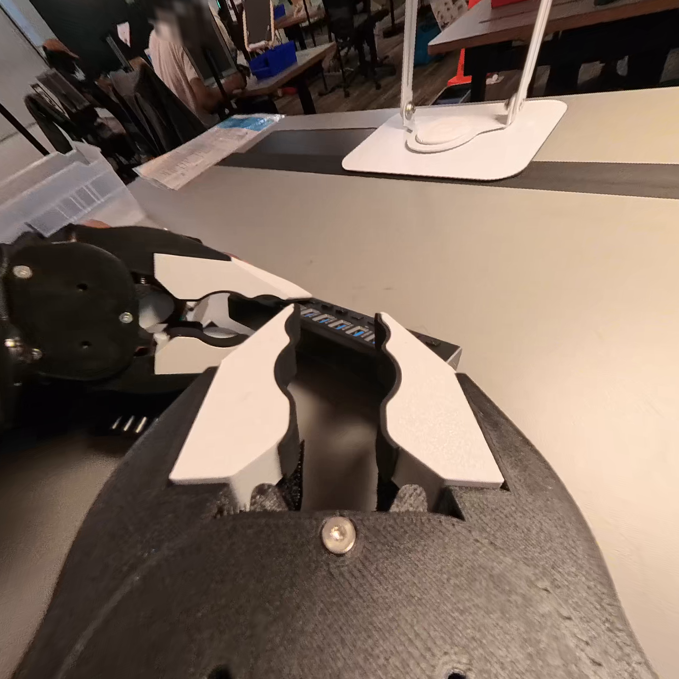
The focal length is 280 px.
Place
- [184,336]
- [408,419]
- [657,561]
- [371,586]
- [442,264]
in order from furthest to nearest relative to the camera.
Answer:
[442,264]
[184,336]
[657,561]
[408,419]
[371,586]

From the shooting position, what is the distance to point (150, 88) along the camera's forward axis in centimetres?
164.0

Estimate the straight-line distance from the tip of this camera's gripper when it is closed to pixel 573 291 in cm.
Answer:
16.3

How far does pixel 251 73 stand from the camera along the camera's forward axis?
222.4cm

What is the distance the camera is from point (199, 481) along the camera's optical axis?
6.3 cm

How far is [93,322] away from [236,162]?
0.492 meters

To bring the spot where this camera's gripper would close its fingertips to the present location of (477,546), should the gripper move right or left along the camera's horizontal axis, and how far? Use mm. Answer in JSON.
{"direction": "right", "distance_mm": 26}

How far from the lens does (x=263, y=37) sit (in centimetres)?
212.9

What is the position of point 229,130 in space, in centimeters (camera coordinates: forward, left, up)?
(65.1, 25.1, 47.8)

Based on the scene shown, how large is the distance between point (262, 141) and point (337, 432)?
598mm

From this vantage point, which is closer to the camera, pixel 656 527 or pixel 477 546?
pixel 477 546

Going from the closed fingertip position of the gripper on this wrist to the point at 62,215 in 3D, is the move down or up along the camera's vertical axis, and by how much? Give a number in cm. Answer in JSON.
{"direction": "up", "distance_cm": 16.8}

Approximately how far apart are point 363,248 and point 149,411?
0.225 m

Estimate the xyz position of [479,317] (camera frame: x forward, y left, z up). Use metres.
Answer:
(0.199, -0.098, 0.015)

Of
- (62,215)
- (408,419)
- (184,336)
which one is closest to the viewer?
(408,419)

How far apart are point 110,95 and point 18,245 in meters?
3.777

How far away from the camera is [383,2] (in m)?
3.718

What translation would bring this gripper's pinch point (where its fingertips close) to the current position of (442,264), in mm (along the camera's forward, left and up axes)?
(83, -87, 49)

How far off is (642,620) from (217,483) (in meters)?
0.164

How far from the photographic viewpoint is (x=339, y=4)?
284.4cm

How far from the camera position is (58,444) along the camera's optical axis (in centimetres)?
24.0

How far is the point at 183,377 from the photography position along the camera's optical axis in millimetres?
182

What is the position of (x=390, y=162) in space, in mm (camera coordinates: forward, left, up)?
(353, -63, 219)

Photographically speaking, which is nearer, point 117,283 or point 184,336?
point 117,283

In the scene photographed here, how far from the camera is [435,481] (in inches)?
2.54

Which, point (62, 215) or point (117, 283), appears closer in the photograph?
point (117, 283)

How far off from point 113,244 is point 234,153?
52.6cm
